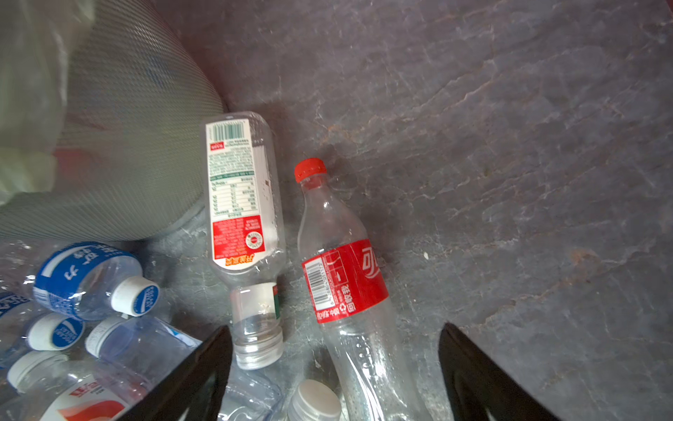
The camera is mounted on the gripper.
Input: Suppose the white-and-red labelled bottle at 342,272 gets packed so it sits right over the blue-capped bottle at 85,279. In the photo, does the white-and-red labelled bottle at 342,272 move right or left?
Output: Left
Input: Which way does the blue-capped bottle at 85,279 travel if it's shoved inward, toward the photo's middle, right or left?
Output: Right
